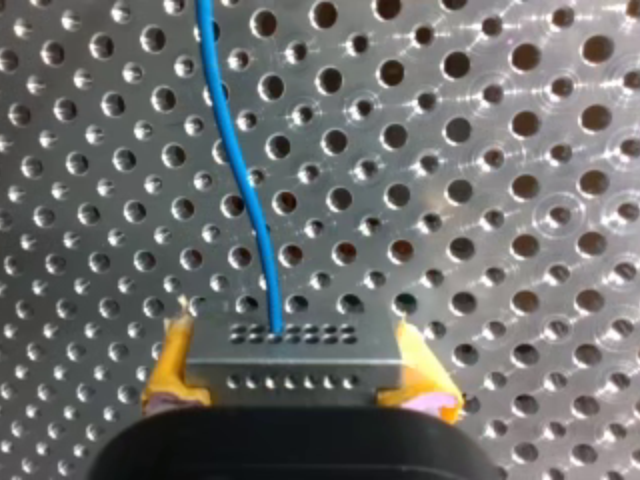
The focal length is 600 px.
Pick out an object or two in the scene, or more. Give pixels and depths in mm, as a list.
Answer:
- perforated metal desk (539, 201): 201 mm
- grey metal connector (293, 351): 113 mm

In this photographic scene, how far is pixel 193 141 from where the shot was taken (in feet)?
0.71

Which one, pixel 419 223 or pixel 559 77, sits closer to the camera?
pixel 559 77

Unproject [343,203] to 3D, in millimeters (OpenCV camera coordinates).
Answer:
(8, -13, 215)

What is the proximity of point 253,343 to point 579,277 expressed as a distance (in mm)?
133

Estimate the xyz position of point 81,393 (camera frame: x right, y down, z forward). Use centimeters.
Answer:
(-10.6, 6.8, 26.0)

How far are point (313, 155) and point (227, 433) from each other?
0.465 ft

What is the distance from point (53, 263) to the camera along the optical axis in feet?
0.80

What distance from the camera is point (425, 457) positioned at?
7.7 cm

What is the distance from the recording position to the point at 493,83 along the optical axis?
0.19m

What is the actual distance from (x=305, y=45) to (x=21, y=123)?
0.12 m

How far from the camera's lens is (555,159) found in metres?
0.20

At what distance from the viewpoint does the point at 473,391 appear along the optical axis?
0.735ft

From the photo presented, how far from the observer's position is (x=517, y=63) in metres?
0.19

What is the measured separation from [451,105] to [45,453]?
9.29 inches

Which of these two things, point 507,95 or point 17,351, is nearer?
point 507,95

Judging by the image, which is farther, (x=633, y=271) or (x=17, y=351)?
(x=17, y=351)

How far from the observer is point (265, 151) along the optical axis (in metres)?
0.21
